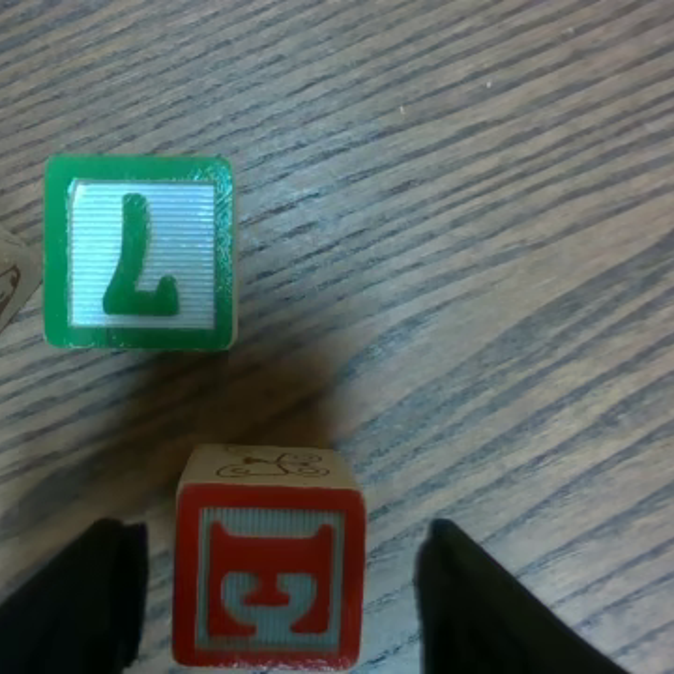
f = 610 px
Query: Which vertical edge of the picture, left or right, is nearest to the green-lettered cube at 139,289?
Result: Left.
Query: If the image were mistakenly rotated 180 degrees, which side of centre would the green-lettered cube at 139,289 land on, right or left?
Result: Right.
